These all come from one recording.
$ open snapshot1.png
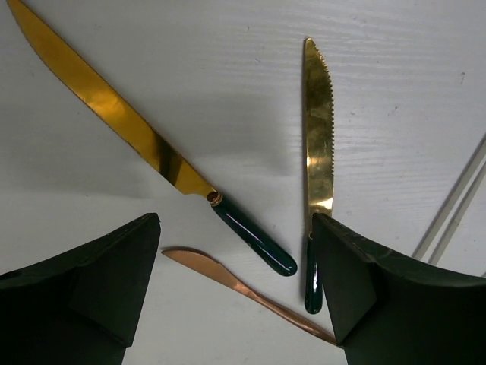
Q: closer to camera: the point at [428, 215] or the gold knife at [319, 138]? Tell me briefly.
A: I'd say the gold knife at [319, 138].
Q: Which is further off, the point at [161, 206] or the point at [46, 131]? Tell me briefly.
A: The point at [161, 206], it's more distant.
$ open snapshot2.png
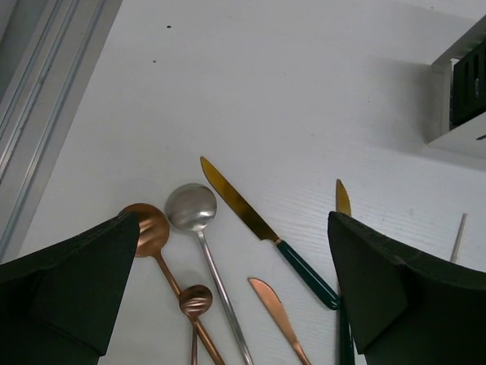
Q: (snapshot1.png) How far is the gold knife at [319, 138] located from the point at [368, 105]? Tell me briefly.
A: Close to 2.8 cm.
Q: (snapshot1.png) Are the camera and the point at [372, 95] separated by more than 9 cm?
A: Yes.
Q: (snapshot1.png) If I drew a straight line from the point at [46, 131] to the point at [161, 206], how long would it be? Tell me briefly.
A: Somewhere around 6.4 cm.
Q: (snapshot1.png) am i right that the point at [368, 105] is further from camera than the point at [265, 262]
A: No.
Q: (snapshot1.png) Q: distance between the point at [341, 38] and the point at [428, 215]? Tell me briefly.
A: About 13.7 cm.
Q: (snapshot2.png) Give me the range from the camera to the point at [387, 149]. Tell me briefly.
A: It's roughly 35.2 cm from the lens.
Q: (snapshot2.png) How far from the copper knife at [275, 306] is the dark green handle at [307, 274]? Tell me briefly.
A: They're about 4.2 cm apart.
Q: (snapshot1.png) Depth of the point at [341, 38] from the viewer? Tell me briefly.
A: The camera is 12.7 cm from the point at [341, 38].
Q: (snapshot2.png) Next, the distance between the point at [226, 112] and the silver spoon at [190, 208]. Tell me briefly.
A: approx 11.3 cm
